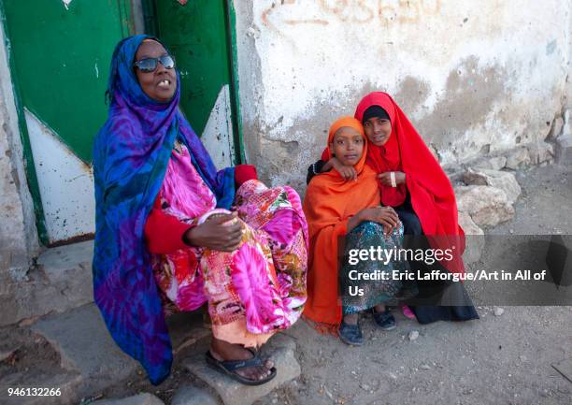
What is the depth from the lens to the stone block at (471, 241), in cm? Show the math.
Edges: (466, 211), (472, 263)
Physical size parallel to the image plane: about 36.2 cm
Apparent size = sqrt((472 - 466)^2 + (263 - 211)^2) = 52 px
Focal length: about 500 px
Distance from the camera = focal length * physical size / apparent size = 500 * 36.2 / 52 = 348.1 cm
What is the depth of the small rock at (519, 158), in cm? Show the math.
Edges: (506, 158), (530, 158)
Physical size parallel to the image plane: about 22.9 cm
Apparent size = 530 - 506 = 24 px
Distance from the camera = focal length * physical size / apparent size = 500 * 22.9 / 24 = 477.1 cm
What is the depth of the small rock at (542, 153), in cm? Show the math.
Edges: (529, 156), (553, 148)
Physical size parallel to the image plane: about 24.7 cm
Apparent size = sqrt((553 - 529)^2 + (156 - 148)^2) = 25 px
Distance from the camera = focal length * physical size / apparent size = 500 * 24.7 / 25 = 494.0 cm
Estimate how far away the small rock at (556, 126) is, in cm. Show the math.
Edges: (561, 115), (553, 140)
Physical size parallel to the image plane: about 25.8 cm
Apparent size = sqrt((561 - 553)^2 + (140 - 115)^2) = 26 px
Distance from the camera = focal length * physical size / apparent size = 500 * 25.8 / 26 = 496.2 cm
